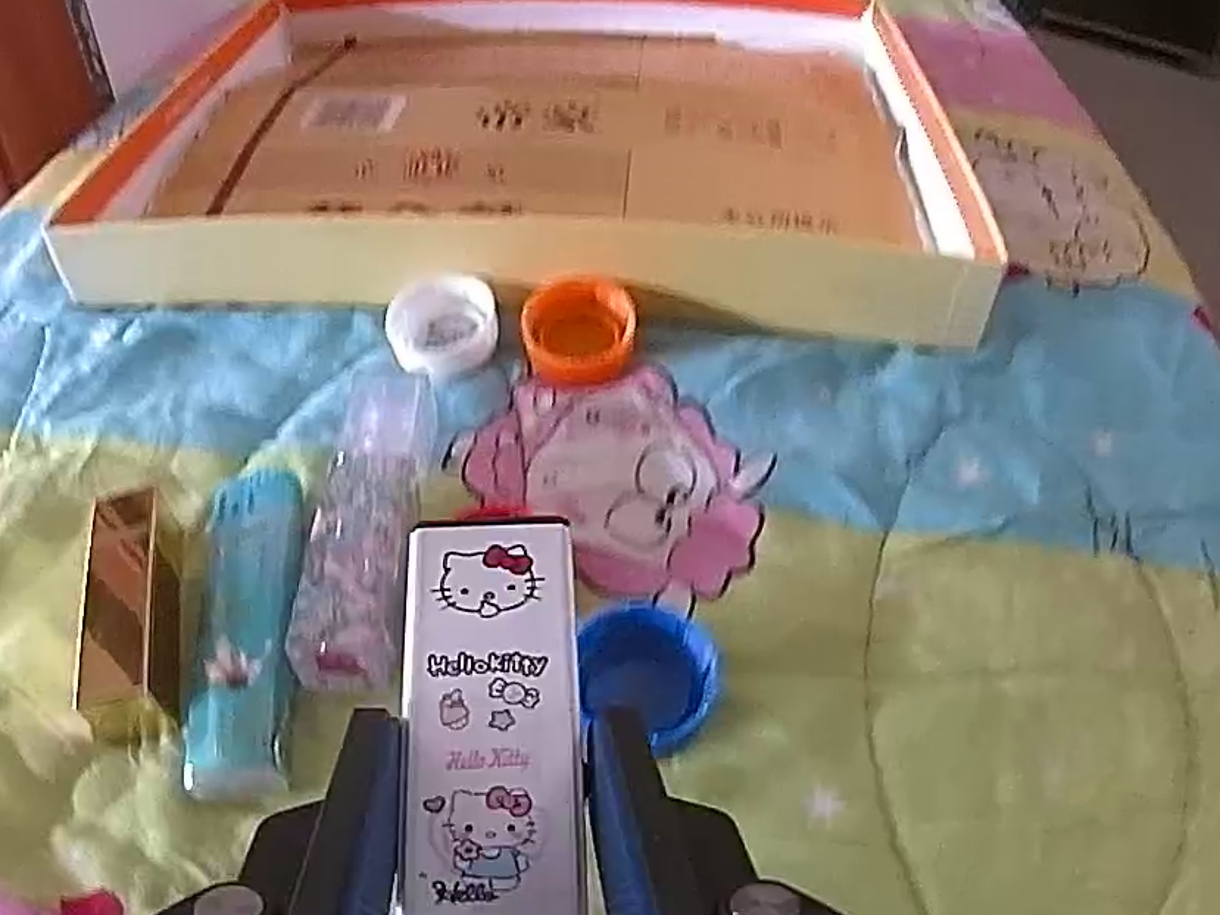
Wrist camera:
Which way should the camera pan to push the teal case at (246, 634) out of the frame as quickly as possible: right or left?
right
If you read the photo like a line of English text, does the gold box at (127, 622) come after or before the middle?
before
